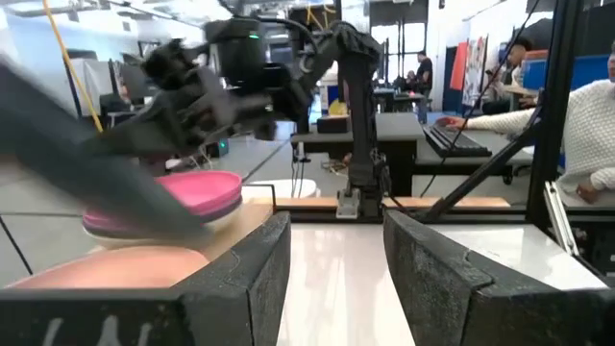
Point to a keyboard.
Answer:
(449, 138)

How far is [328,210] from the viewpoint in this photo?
2.691 feet

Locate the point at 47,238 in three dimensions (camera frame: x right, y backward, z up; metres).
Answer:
(-1.984, -2.324, -0.475)

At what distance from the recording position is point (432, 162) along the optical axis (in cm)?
101.1

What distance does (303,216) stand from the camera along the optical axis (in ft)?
2.577

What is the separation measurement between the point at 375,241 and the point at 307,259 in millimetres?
160

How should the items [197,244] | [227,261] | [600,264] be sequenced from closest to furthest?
[227,261]
[197,244]
[600,264]

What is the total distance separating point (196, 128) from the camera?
29.9 centimetres

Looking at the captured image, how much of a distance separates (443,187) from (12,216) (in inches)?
143.03

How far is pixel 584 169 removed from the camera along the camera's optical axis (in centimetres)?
113.9

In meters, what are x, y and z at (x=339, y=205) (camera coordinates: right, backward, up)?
(0.076, -0.801, -0.075)

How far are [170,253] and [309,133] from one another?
2.791ft

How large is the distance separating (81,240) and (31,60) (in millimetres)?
3625

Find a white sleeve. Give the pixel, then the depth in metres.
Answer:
(577, 119), 1.136 metres

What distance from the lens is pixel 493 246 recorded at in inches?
24.15

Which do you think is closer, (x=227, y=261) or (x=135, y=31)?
(x=227, y=261)

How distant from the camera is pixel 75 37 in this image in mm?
4369

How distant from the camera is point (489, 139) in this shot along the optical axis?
3.729 feet
